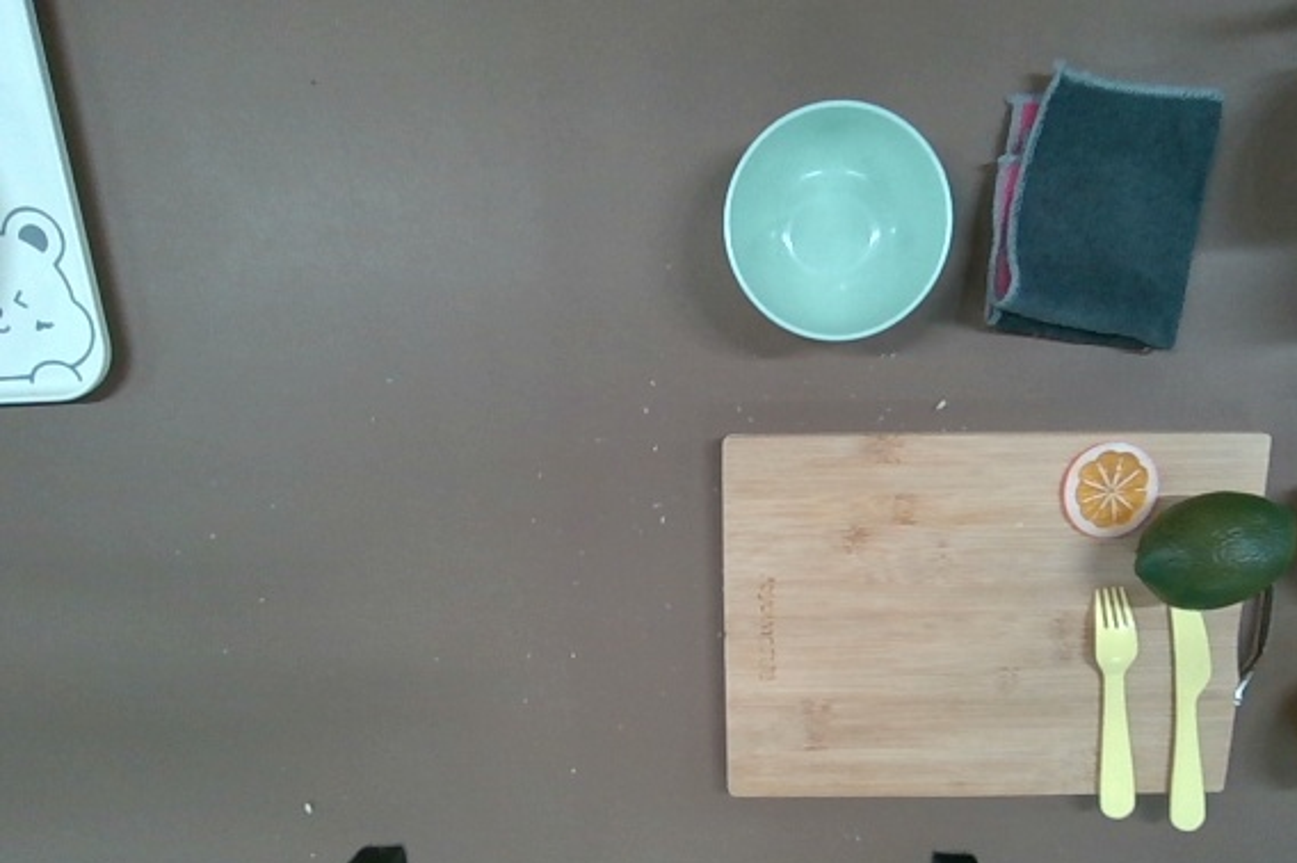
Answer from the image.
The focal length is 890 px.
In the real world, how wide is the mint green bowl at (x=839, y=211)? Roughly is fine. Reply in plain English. Edge to edge, the mint green bowl at (x=839, y=211) spans 12 cm.
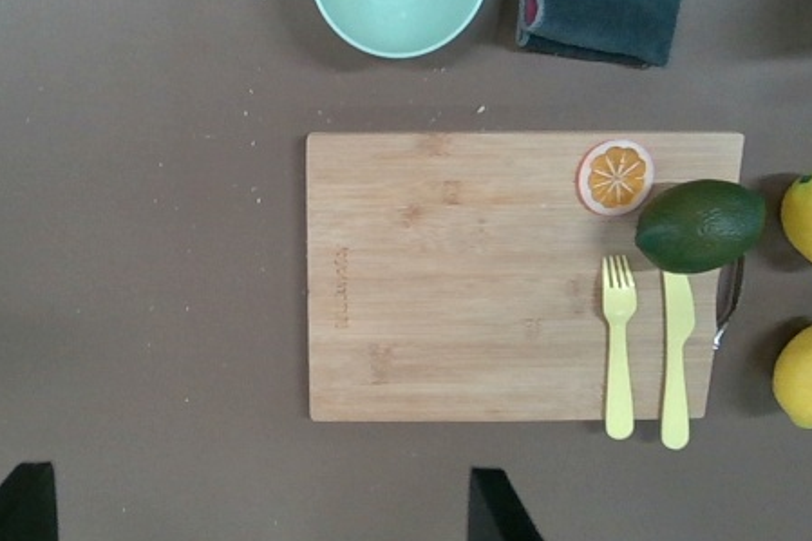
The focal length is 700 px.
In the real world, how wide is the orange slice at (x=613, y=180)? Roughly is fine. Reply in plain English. Edge to edge, the orange slice at (x=613, y=180) spans 6 cm.
